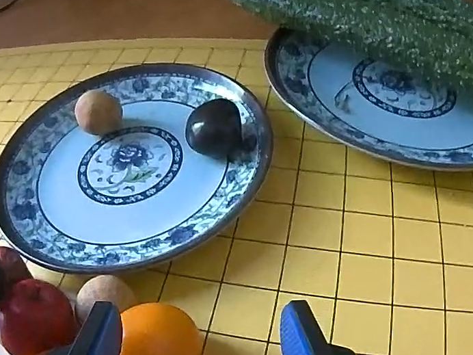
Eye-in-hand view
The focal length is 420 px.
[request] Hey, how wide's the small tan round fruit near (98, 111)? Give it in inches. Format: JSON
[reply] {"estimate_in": 1.0}
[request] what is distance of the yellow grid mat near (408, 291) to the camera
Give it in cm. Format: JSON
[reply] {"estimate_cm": 15.6}
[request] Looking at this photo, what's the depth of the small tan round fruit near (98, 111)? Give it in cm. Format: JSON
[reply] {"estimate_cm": 21.8}
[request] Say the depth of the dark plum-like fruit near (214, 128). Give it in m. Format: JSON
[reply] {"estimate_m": 0.196}
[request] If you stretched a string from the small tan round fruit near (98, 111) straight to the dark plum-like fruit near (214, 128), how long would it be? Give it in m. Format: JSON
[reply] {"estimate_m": 0.067}
